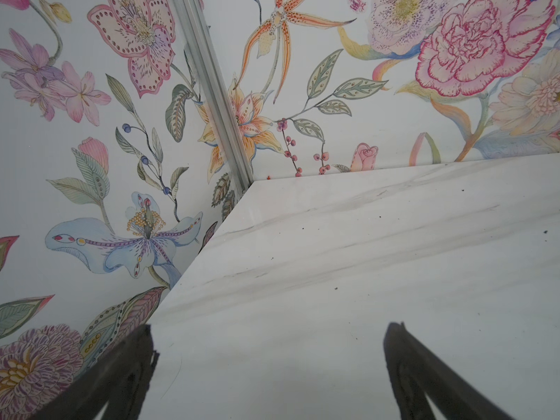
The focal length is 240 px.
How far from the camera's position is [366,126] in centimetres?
45.1

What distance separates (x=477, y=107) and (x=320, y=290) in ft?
1.265

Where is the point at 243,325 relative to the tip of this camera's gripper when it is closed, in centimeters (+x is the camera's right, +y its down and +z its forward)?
(-3.5, 6.4, 15.1)

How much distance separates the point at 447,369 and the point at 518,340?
17.4 cm

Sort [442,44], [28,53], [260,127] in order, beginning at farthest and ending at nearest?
[260,127] → [442,44] → [28,53]

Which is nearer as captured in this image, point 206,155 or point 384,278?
point 384,278

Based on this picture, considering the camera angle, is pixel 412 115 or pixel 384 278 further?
pixel 412 115

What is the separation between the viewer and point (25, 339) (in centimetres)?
22.2

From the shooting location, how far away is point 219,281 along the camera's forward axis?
306mm

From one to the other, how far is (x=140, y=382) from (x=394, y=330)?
0.096 metres

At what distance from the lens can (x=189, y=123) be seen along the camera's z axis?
431 mm

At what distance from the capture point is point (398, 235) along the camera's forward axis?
0.298m

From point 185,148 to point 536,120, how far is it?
571 mm

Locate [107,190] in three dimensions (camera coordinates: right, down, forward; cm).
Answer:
(-22.5, -2.3, 29.6)

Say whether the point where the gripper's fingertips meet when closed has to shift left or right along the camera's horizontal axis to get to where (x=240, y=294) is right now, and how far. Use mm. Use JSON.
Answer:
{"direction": "left", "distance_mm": 43}

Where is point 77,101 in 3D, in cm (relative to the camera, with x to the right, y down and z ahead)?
(-23.9, -12.0, 26.4)

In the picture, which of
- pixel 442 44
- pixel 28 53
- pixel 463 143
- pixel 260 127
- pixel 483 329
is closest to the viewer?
pixel 483 329

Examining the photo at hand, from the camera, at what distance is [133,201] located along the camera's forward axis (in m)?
0.329

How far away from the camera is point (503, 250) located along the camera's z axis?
247 millimetres

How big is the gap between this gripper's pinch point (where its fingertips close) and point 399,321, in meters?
0.166

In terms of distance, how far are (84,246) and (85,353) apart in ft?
0.388

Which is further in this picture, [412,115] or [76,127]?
[412,115]

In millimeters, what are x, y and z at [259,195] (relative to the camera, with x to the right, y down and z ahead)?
(-42, -28, 475)

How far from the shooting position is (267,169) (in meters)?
0.557

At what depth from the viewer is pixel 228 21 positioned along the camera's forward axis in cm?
41.9

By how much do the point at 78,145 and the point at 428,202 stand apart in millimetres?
451

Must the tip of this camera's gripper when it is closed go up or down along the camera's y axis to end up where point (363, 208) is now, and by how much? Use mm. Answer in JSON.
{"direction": "up", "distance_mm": 50}
